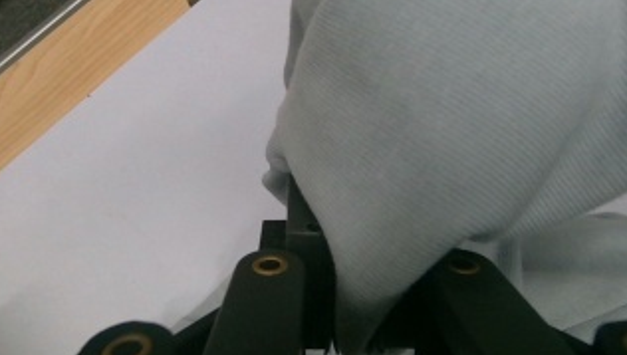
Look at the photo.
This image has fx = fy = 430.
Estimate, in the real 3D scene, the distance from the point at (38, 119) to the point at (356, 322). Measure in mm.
394 millimeters
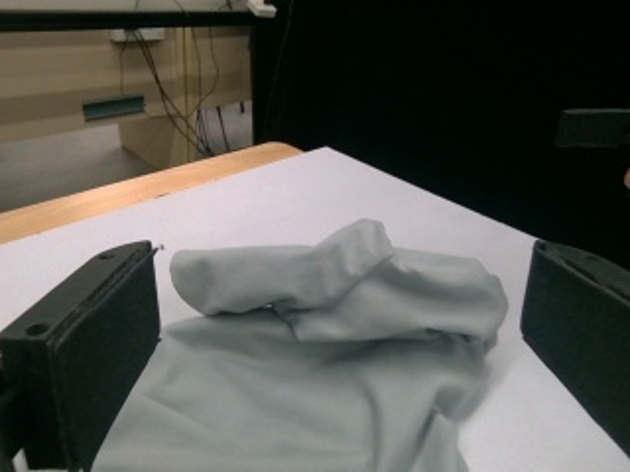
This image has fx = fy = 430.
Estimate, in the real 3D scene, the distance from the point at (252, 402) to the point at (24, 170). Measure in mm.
1884 millimeters
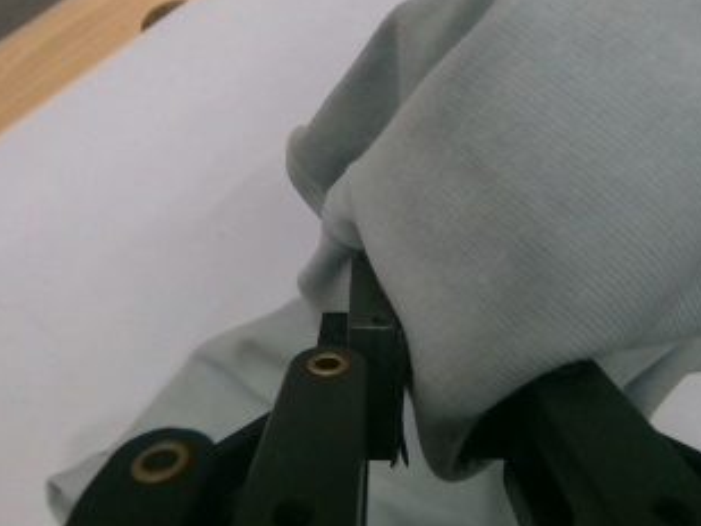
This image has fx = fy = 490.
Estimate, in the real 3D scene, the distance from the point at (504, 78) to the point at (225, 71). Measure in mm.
278 millimeters
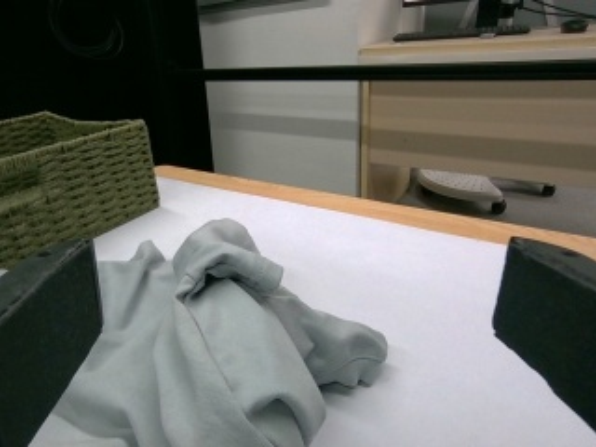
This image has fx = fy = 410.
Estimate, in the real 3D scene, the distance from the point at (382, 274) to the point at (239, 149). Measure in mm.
1516 millimeters
